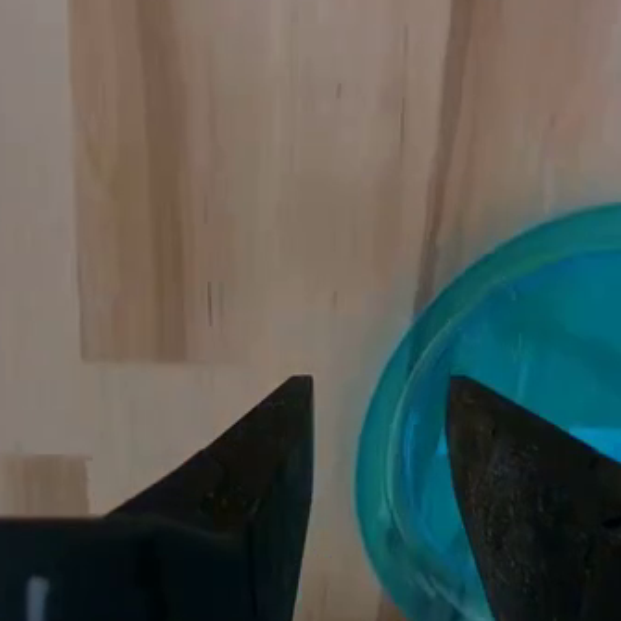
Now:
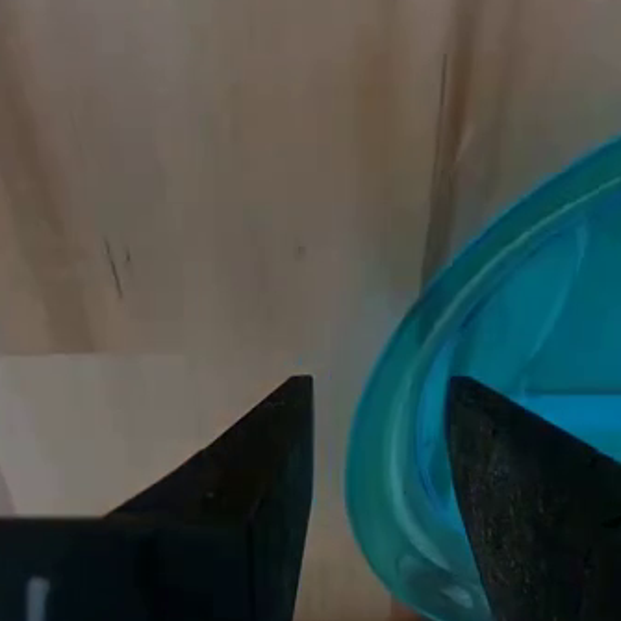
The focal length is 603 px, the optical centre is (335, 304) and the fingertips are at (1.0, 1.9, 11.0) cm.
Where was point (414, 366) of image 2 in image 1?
[405, 389]
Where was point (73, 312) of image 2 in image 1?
[176, 331]
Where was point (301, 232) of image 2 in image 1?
[335, 283]
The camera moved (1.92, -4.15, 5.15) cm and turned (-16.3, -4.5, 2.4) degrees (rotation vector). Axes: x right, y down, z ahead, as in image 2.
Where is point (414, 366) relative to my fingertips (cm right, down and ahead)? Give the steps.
Match in image 1: (405, 389)
Lens distortion: small
Without the rotation = (405, 389) rotated by (16.3, 4.5, -2.4) degrees = (454, 212)
Shift in y = 212 - 366 = -154 px
Pixels from centre = 212 - 304 = -92 px
Depth = (focal length × move down - pixels from centre × move ahead) / shift = (603 × (-4.15) - (-92) × 5.15) / (-154) = (-2502.45 - (-473.8)) / (-154) = -2028.65 / (-154) = 13.2 cm
Right of the camera = (x - centre x) × depth / focal length = (414 - 335) × 13.2 / 603 = 1.7 cm
Down from the camera = (y - centre y) × depth / focal length = (366 - 304) × 13.2 / 603 = 1.4 cm
From the fingertips = (right, down, depth) - fingertips = (1.7, 1.4, 13.2) - (1.0, 1.9, 11.0) = (0.7, -0.5, 2.2) cm
Would the fingertips close on that exact spot? no
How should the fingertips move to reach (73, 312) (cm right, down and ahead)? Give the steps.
Match in image 1: (176, 331)
Lens distortion: small
Without the rotation = (176, 331) rotated by (16.3, 4.5, -2.4) degrees = (220, 163)
Shift in y = 163 - 312 = -149 px
Pixels from centre = 163 - 304 = -141 px
Depth = (focal length × move down - pixels from centre × move ahead) / shift = (603 × (-4.15) - (-141) × 5.15) / (-149) = (-2502.45 - (-726.15)) / (-149) = -1776.3 / (-149) = 11.9 cm
Right of the camera = (x - centre x) × depth / focal length = (73 - 335) × 11.9 / 603 = -5.2 cm
Down from the camera = (y - centre y) × depth / focal length = (312 - 304) × 11.9 / 603 = 0.2 cm
From the fingertips = (right, down, depth) - fingertips = (-5.2, 0.2, 11.9) - (1.0, 1.9, 11.0) = (-6.2, -1.7, 0.9) cm
Would the fingertips close on that exact spot? no
